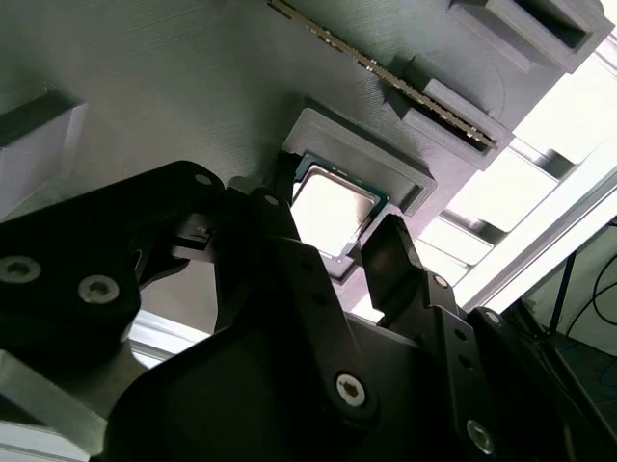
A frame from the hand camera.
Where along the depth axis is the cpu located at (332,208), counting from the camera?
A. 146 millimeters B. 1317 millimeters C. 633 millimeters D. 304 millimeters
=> A
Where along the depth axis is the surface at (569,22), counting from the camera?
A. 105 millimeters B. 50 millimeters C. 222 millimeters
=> A
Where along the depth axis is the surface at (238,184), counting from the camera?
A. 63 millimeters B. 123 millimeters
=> B
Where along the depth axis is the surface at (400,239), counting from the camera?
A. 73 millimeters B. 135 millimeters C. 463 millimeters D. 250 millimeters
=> B
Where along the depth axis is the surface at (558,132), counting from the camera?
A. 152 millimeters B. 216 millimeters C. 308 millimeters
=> A
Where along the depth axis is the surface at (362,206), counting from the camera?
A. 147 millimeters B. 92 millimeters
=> A
